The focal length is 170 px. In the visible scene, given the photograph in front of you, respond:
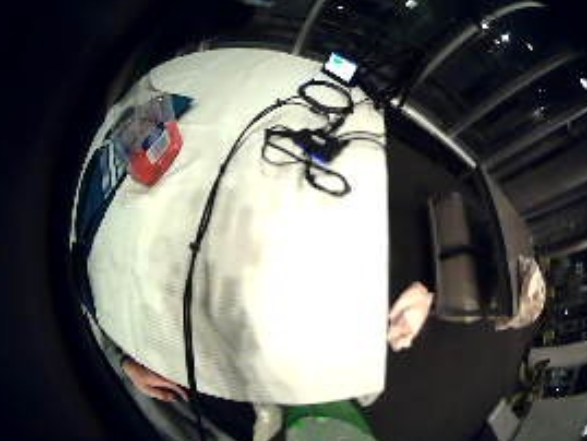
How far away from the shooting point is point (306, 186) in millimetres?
274

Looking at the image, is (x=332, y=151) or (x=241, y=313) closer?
(x=241, y=313)

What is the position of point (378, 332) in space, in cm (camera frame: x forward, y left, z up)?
(20.2, -12.8, -18.0)

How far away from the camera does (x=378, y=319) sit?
0.210 meters

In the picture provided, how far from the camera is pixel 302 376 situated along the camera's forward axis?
17.2 centimetres

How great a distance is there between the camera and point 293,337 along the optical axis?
193 millimetres

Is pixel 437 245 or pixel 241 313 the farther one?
pixel 437 245

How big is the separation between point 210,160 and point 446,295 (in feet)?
4.237

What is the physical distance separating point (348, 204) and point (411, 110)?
1.579 meters

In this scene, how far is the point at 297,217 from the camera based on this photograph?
0.255m

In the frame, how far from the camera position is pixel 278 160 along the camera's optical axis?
287 mm

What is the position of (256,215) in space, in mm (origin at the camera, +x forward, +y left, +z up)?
(248, 55, 8)

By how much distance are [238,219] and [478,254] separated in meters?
1.370

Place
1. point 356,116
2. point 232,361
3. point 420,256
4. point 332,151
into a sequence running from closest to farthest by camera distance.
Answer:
1. point 232,361
2. point 332,151
3. point 356,116
4. point 420,256

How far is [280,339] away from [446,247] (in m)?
1.239

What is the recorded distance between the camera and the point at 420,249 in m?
0.785

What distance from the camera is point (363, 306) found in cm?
21.6

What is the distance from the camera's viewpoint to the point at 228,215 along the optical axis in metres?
0.242

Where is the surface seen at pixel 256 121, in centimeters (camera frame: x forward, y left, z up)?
(28.6, 7.6, 18.5)

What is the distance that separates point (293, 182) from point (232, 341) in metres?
0.254

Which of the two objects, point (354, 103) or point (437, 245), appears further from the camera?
point (437, 245)

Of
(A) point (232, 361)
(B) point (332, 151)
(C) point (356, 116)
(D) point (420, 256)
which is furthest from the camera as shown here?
(D) point (420, 256)

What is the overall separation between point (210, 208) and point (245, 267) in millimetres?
100
